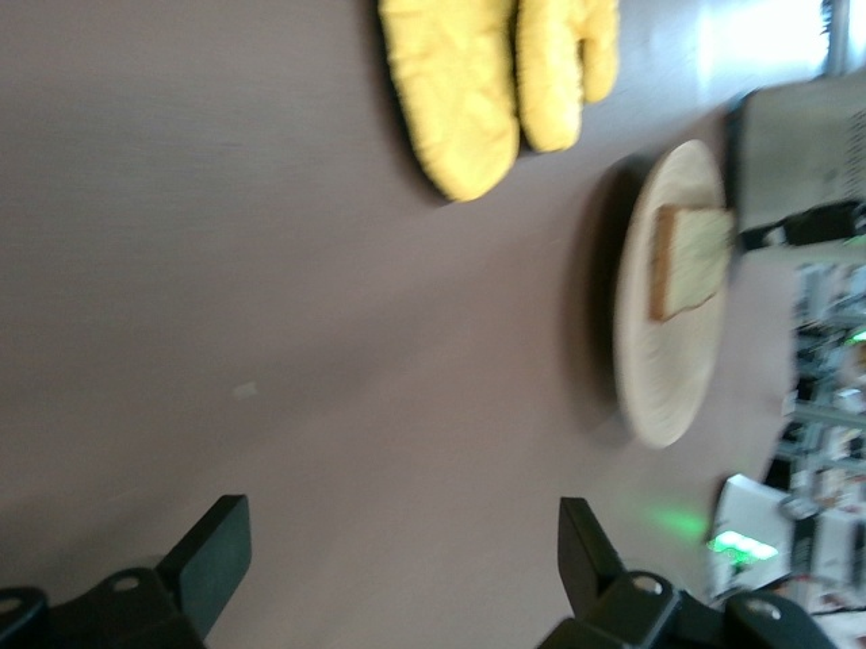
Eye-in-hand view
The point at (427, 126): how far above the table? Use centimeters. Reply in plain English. Its height is 1.5 cm.
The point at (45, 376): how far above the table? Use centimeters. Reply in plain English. Its height is 0.0 cm.
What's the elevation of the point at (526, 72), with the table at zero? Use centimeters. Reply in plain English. It's 2.6 cm up.
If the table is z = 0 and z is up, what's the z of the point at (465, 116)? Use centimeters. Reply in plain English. It's 1.8 cm up.
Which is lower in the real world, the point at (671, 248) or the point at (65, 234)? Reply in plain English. The point at (65, 234) is lower.
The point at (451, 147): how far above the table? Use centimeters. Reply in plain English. Its height is 1.7 cm.
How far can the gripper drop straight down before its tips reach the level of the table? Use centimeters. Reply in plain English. The drop is 9.7 cm.
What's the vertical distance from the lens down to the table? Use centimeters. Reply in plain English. The camera is at 20.6 cm.
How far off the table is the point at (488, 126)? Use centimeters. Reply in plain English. Its height is 1.9 cm.
